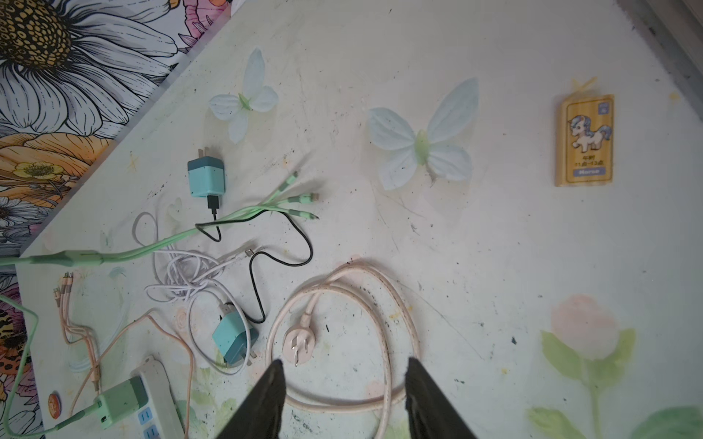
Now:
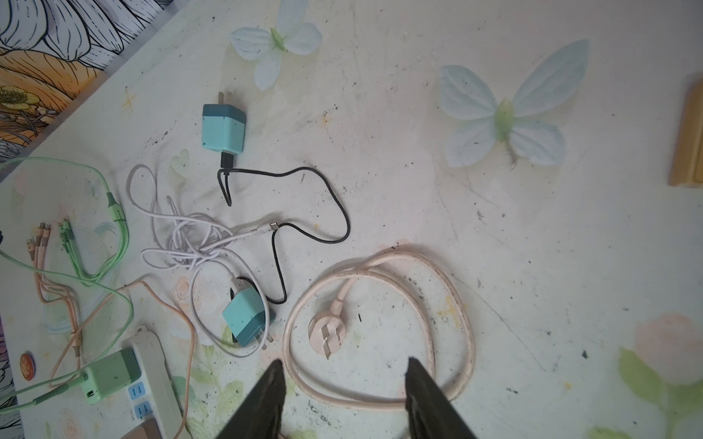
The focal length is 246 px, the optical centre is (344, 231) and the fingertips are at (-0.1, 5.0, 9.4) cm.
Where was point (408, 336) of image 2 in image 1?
[368, 340]
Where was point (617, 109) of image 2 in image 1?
[506, 130]
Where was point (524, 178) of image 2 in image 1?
[444, 193]
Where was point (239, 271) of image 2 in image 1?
[226, 298]
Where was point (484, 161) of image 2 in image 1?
[411, 182]
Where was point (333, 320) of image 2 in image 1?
[302, 332]
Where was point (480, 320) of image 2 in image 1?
[425, 319]
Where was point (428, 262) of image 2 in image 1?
[376, 273]
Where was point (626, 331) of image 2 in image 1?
[544, 316]
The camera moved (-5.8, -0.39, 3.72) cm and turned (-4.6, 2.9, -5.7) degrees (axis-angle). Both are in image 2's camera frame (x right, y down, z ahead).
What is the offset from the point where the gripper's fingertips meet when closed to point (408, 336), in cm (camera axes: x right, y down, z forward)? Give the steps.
In image 1: (368, 340)
Lens distortion: small
Without the rotation = (368, 340) rotated by (4.6, -2.9, 5.7) degrees = (345, 318)
Parallax in x = 345 − 408 = -63 px
Pixels from centre = 345 − 344 = 1 px
Depth = (focal length × move right − pixels from centre × move ahead) / parallax = (246 × (-5.8) − 1 × 3.72) / (-63) = (-1426.8 − 3.72) / (-63) = -1430.52 / (-63) = 22.7 cm
Right of the camera ≈ 5.9 cm
Down from the camera ≈ 9.0 cm
Offset = (right, down, depth) − fingertips = (5.9, 9.0, 22.7) − (-0.1, 5.0, 9.4) = (6.0, 4.0, 13.3) cm
If I closed now, would that point be between the fingertips? no
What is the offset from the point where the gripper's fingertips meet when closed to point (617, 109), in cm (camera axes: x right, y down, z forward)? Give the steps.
In image 1: (506, 130)
Lens distortion: small
Without the rotation = (506, 130) rotated by (4.6, -2.9, 5.7) degrees = (504, 126)
Parallax in x = 504 − 617 = -113 px
Pixels from centre = 504 − 344 = 160 px
Depth = (focal length × move right − pixels from centre × move ahead) / parallax = (246 × (-5.8) − 160 × 3.72) / (-113) = (-1426.8 − 595.2) / (-113) = -2022 / (-113) = 17.9 cm
Right of the camera ≈ 19.8 cm
Down from the camera ≈ -8.4 cm
Offset = (right, down, depth) − fingertips = (19.8, -8.4, 17.9) − (-0.1, 5.0, 9.4) = (19.9, -13.4, 8.5) cm
If I closed now, would that point be between the fingertips? no
